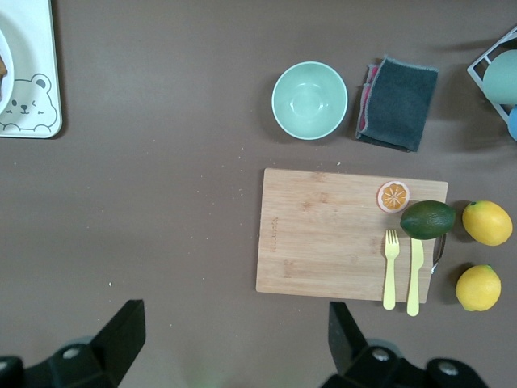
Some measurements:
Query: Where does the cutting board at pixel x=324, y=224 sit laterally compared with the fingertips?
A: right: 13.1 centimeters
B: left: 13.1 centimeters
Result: A
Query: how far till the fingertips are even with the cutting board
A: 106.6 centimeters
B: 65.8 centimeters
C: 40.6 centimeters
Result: C
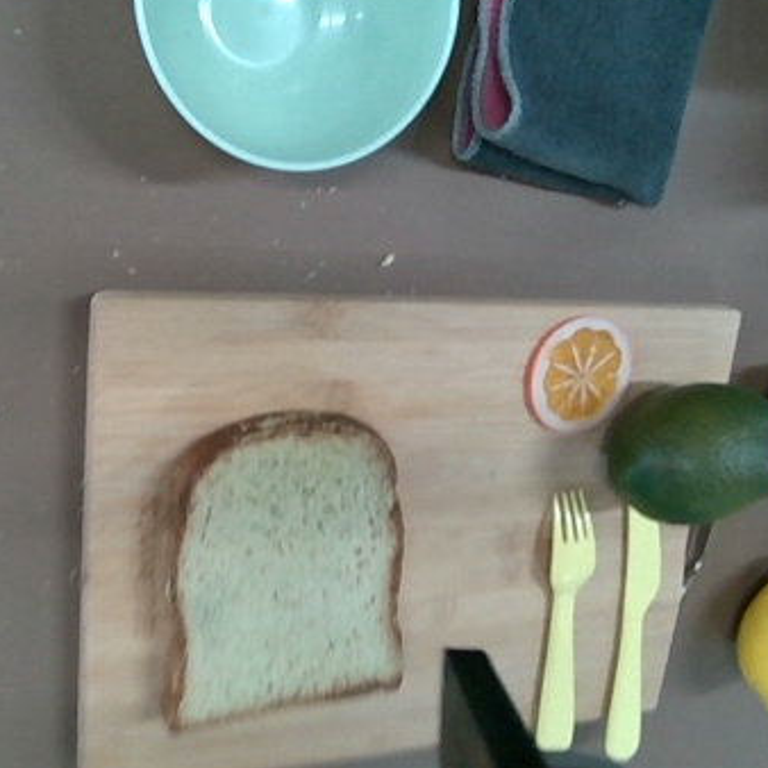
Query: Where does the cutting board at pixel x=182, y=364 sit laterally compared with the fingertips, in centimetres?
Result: left: 1.8 centimeters
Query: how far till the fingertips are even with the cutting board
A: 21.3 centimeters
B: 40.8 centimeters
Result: A
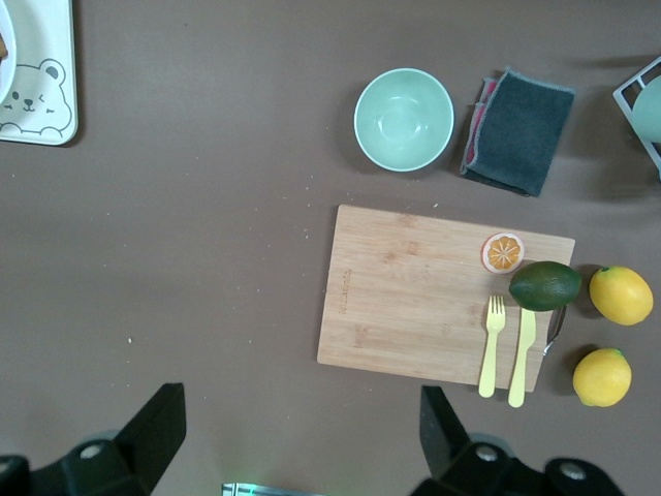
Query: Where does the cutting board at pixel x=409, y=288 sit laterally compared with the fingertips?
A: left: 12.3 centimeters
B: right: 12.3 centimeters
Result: B
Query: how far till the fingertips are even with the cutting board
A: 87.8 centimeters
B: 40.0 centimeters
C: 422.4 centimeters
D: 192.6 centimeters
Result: B
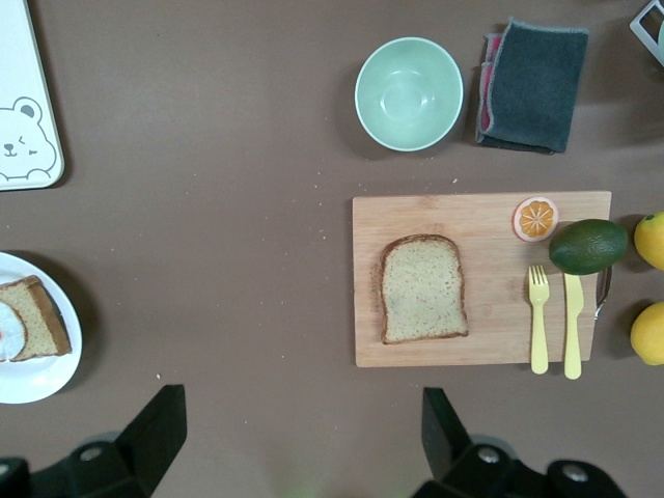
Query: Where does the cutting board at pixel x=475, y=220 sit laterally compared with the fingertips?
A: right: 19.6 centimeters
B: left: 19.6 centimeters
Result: A
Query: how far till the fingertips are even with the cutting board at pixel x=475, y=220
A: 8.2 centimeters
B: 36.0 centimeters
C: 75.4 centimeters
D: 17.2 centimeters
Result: B
